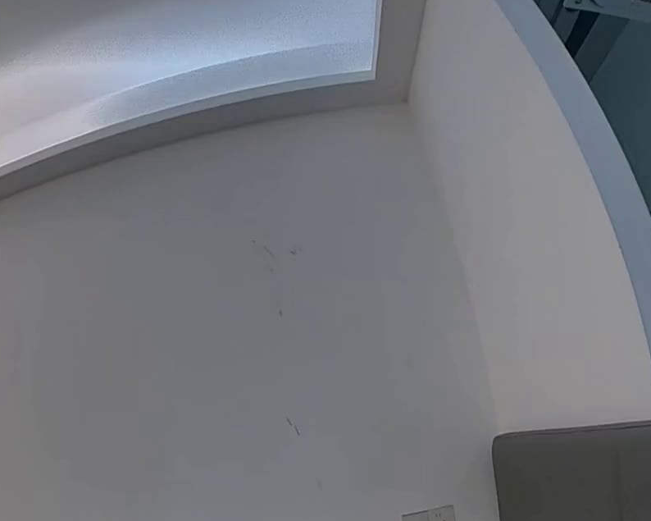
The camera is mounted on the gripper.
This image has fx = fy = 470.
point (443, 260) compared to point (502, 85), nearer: point (502, 85)
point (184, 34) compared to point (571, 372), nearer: point (571, 372)
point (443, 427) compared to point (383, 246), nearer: point (443, 427)
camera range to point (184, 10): 179 cm
